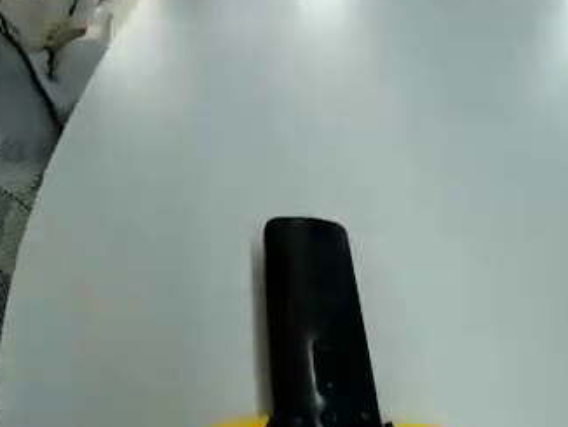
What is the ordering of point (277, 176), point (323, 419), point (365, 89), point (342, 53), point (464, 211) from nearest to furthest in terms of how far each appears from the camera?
point (323, 419), point (464, 211), point (277, 176), point (365, 89), point (342, 53)

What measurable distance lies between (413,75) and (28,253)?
29.5 centimetres

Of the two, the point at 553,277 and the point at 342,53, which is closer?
the point at 553,277

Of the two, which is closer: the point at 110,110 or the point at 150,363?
the point at 150,363

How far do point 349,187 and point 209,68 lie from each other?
0.17 metres

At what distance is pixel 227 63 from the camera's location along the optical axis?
0.29 m

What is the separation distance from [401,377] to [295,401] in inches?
1.98

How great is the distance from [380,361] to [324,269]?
0.04 meters

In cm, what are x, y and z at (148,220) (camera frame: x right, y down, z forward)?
(-7.3, 0.3, 18.9)

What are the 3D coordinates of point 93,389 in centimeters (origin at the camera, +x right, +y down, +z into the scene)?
(-8.6, 7.4, 13.3)

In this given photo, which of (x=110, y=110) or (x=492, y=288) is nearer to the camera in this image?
(x=492, y=288)

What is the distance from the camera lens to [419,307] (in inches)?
5.70

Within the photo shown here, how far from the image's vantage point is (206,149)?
22.0 cm

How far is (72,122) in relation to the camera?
263 mm

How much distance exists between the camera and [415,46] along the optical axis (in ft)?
0.97

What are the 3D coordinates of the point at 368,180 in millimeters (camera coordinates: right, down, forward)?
(45, -18, 192)

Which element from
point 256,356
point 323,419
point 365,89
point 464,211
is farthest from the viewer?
point 365,89

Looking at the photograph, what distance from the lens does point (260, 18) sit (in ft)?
1.16

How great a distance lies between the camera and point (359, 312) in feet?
0.40

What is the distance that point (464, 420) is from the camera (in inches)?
4.41

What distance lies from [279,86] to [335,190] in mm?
111

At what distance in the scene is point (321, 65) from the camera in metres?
0.28

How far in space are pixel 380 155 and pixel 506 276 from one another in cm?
9.6
